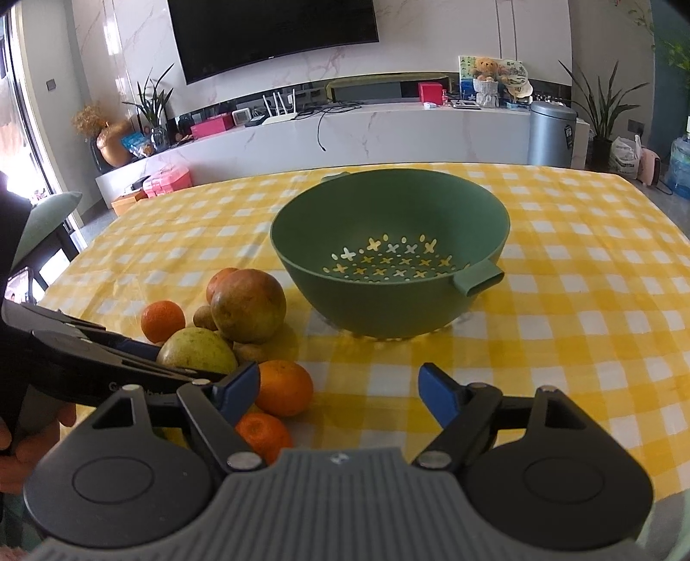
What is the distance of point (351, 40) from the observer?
1346mm

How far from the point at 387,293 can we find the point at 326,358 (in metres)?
0.092

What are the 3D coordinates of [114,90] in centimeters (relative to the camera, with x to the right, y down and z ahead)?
(-172.8, -153.2, 165.0)

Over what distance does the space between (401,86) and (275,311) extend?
1853 mm

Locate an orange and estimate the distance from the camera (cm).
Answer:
(285,393), 19.8 cm

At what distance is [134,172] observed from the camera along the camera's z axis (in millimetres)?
1873

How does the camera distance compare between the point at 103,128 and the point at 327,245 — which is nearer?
the point at 327,245

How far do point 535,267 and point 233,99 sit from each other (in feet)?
6.809

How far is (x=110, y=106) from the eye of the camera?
173.8 cm

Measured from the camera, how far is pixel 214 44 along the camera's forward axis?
1.395 metres

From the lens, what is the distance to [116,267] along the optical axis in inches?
16.98

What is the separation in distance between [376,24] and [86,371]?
194.1 centimetres

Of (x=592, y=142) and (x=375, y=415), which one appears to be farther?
(x=592, y=142)

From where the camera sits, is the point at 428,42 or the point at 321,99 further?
the point at 321,99

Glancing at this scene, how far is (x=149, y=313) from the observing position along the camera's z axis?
0.267m

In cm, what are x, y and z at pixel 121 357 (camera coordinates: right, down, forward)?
(-10.1, 3.1, 12.3)

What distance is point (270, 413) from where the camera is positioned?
20.2cm

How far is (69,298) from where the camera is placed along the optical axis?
15.50 inches
